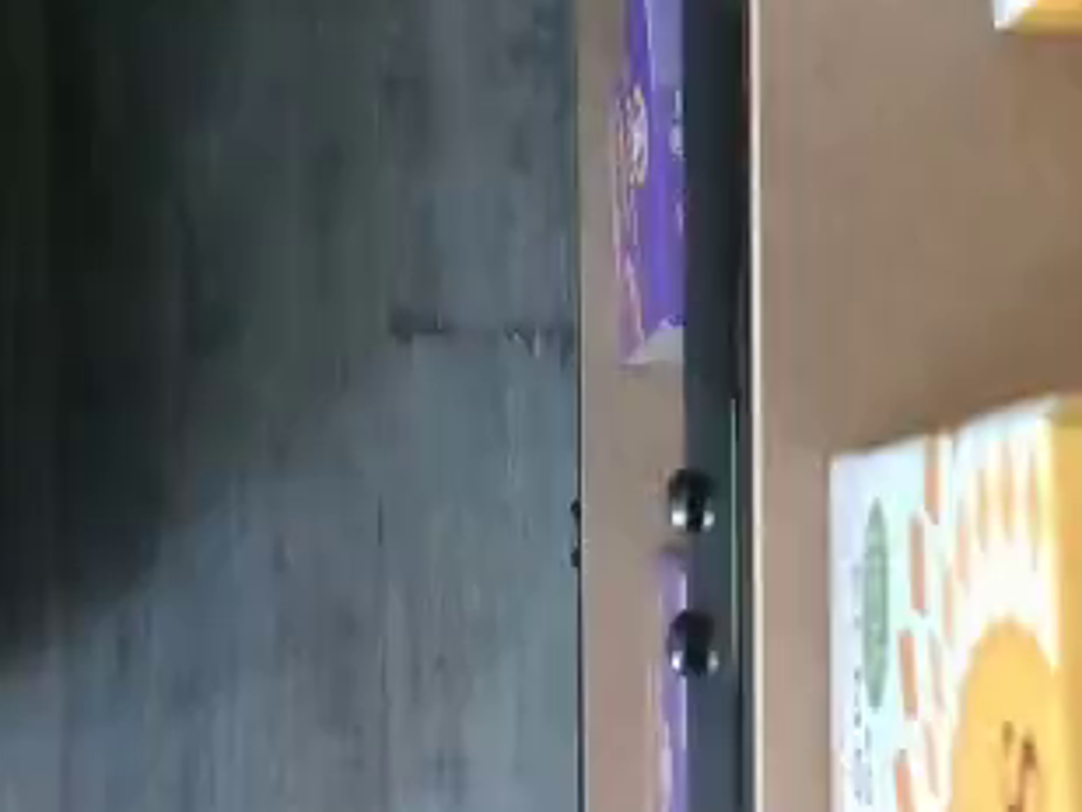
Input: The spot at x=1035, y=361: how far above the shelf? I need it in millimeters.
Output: It's 0 mm up.
